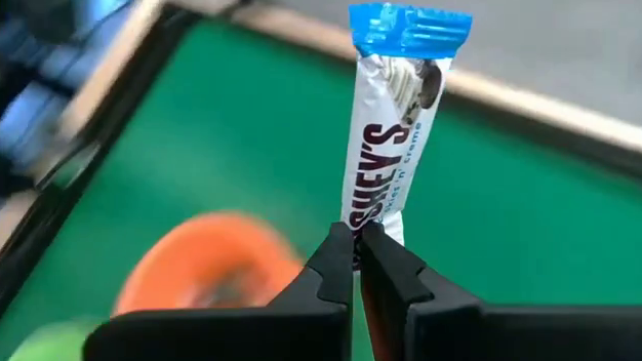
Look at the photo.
What's the camera depth reading for the blue-and-white candy seen at (394, 129)? Reply in plain English. -> 8.3 centimeters.
Say how far the blue-and-white candy seen at (394, 129) is from the point at (523, 216). Reply in plain English. -> Straight line: 27.1 centimeters.
So how much further back is the point at (47, 192) than the point at (190, 178), then? Reply in plain English. -> The point at (47, 192) is farther by 7.0 centimeters.
